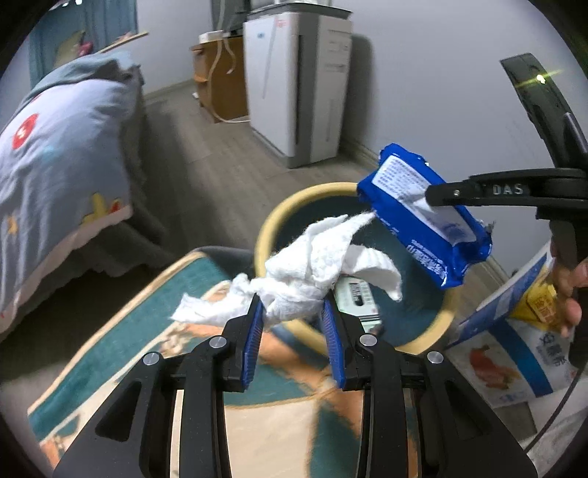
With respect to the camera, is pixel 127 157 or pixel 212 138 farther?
pixel 212 138

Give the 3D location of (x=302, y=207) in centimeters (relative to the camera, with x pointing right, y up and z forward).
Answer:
(1.1, 5.0, 31.5)

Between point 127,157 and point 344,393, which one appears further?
point 127,157

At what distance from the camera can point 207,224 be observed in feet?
2.078

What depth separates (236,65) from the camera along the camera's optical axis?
2.852ft

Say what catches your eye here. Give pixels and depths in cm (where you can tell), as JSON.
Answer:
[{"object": "small box", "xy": [354, 296], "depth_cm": 41.9}, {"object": "crumpled white tissue", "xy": [312, 265], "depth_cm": 10.3}, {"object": "blue quilt", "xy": [55, 165]}, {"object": "packet", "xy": [422, 217], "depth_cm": 18.0}, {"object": "white appliance", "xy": [297, 85], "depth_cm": 56.6}, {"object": "round bin", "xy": [268, 228], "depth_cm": 27.4}]

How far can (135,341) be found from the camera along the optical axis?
0.670ft

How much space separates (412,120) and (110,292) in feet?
3.375

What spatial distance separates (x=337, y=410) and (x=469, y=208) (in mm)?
636

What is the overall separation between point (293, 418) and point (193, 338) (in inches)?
5.35

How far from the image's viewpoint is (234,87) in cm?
97.5

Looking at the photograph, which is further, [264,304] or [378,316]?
[378,316]

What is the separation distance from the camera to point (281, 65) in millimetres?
530

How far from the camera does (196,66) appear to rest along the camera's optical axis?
103.5cm

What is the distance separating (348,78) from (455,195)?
0.792m

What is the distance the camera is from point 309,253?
0.106 m

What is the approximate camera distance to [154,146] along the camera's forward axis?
0.979 metres

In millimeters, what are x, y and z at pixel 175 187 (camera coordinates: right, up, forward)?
(-445, 207, 744)
